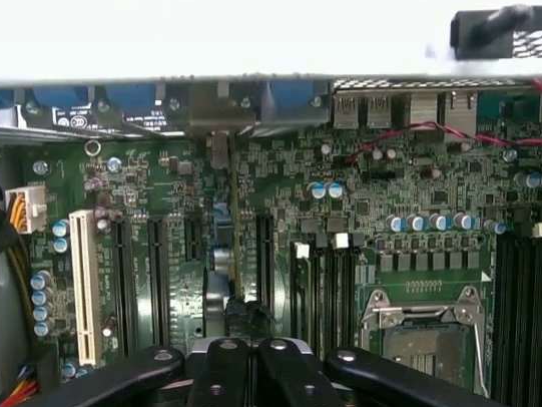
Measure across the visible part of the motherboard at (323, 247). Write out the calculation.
Real size ≈ 27.6 cm
Edge pixels: (31, 255), (501, 243)
Size in pixels = √((501 - 31)² + (255 - 243)²) = 470 px
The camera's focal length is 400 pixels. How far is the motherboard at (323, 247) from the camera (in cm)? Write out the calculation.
Distance = focal length · real size / size in pixels = 400 · 27.6 / 470 = 23.5 cm
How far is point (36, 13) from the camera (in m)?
0.070
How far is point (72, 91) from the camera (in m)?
0.100
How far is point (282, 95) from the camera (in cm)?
10.5
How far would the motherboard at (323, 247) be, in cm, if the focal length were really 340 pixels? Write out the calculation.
Distance = focal length · real size / size in pixels = 340 · 27.6 / 470 = 20.0 cm
